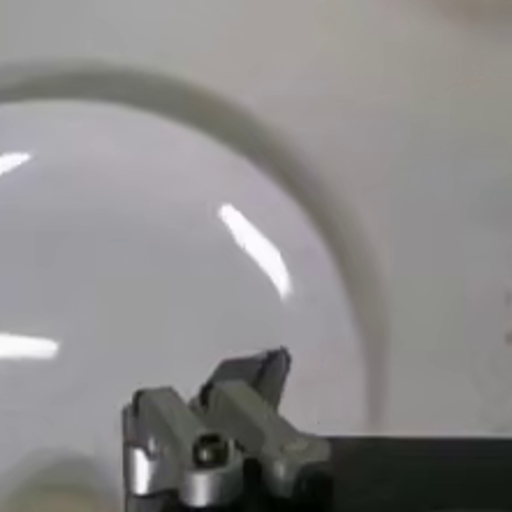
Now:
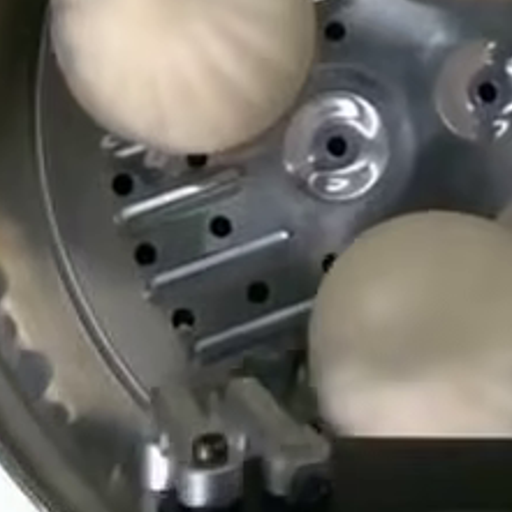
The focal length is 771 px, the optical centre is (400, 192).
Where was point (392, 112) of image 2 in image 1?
out of view
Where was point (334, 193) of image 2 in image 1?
out of view
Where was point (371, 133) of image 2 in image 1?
out of view
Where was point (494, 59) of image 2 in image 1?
out of view
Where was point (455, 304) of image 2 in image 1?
out of view
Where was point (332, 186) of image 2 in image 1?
out of view
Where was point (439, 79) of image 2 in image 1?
out of view
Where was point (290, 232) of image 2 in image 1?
out of view
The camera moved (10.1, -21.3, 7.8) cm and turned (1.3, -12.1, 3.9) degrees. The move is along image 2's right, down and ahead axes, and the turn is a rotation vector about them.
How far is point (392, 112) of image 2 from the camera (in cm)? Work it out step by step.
In image 1: out of view, so can't triangulate
Depth ≈ 24.5 cm
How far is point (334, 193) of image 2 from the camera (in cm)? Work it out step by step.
In image 1: out of view, so can't triangulate
Depth ≈ 24.3 cm
